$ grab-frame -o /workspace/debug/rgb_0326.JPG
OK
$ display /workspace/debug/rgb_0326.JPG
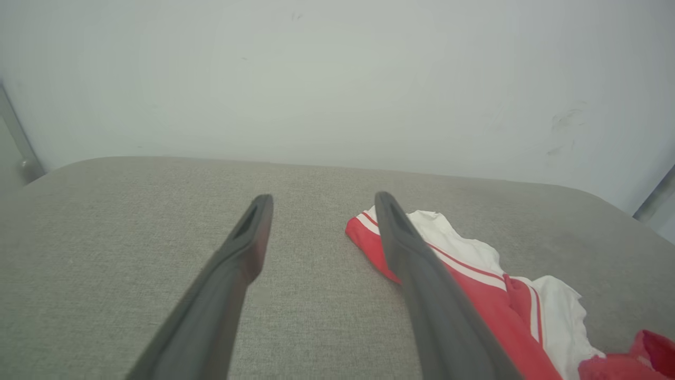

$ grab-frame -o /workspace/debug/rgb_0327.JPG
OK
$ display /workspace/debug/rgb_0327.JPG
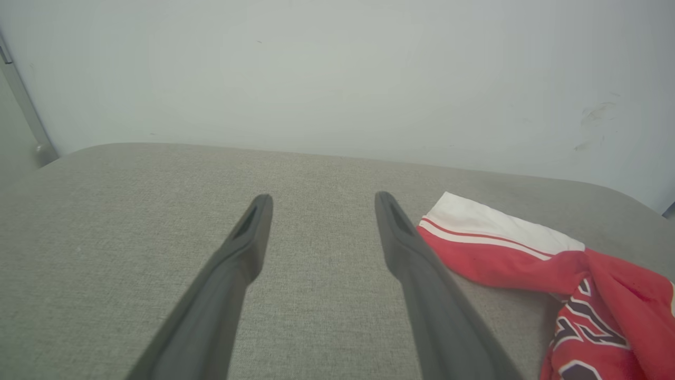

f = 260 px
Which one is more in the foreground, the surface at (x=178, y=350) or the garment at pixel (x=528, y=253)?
The surface at (x=178, y=350).
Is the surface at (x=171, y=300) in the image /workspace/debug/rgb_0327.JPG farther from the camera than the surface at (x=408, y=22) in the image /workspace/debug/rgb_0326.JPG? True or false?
False.
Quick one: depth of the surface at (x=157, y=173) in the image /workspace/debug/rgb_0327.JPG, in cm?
35.5 cm.
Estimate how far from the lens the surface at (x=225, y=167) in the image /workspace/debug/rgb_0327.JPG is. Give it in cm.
39.0 cm.
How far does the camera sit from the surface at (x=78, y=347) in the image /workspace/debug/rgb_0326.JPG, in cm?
18.3 cm.
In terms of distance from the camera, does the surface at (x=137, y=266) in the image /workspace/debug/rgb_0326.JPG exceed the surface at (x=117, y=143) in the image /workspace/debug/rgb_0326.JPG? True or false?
False.
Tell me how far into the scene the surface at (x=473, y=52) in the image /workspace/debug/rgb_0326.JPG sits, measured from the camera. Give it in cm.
57.6 cm.
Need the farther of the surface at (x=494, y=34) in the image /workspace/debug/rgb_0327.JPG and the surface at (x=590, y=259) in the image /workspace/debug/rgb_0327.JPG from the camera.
The surface at (x=494, y=34) in the image /workspace/debug/rgb_0327.JPG.
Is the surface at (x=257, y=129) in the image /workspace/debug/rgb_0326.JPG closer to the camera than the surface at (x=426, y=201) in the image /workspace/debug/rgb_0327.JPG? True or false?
False.
